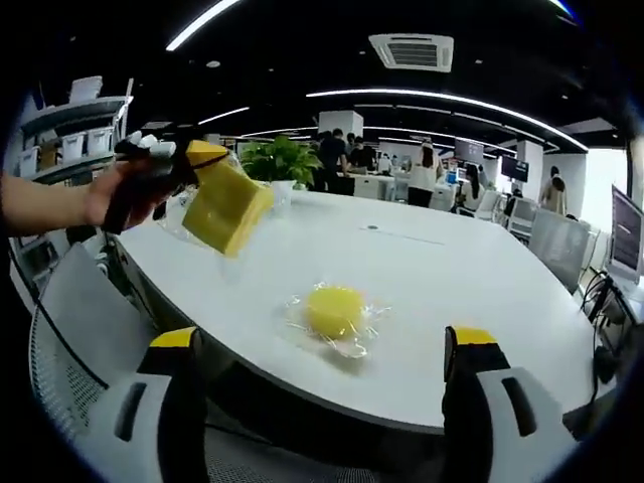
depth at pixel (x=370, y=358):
0.7 feet
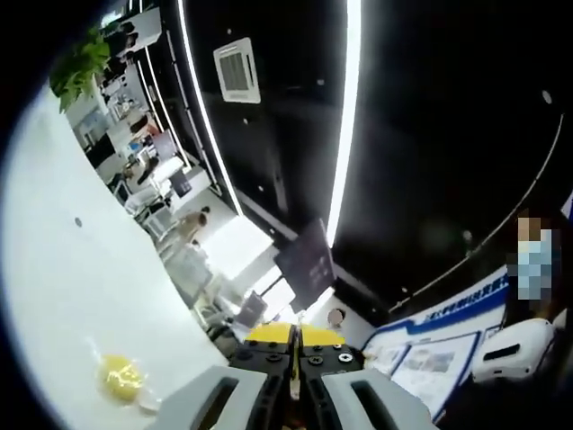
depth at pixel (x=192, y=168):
20.2 feet
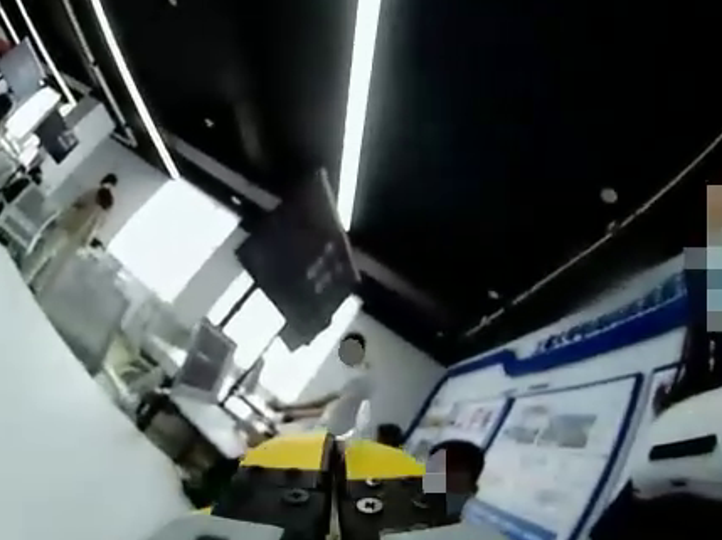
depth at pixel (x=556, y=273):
8.5 feet
